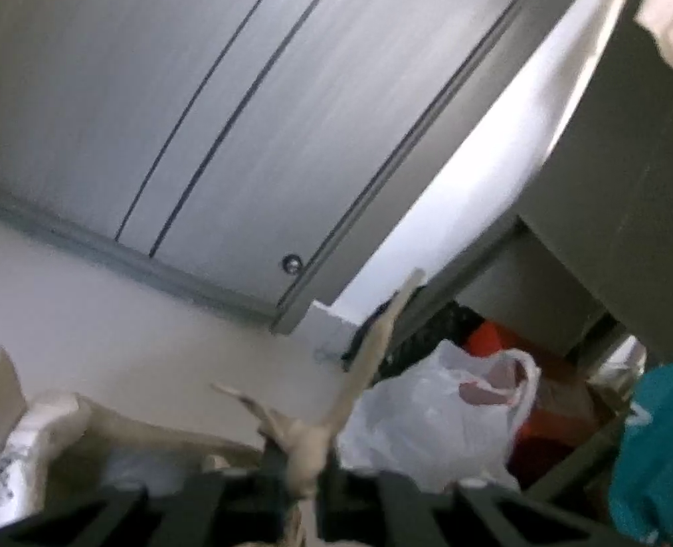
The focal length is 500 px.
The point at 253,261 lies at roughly 70.2 cm from the camera.
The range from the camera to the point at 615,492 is 32.3 cm.
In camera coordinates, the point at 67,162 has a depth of 55.9 cm.
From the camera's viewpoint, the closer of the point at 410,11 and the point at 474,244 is the point at 410,11.
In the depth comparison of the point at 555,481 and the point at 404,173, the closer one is the point at 555,481.
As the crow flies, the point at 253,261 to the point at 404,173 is 25.0 cm.
